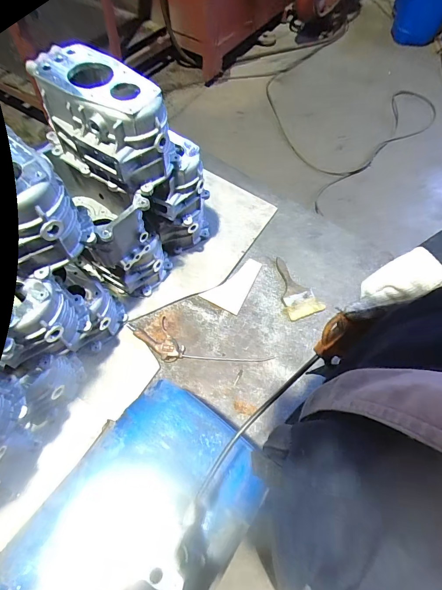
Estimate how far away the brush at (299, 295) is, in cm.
97.6
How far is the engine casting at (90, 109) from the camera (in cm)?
64.0
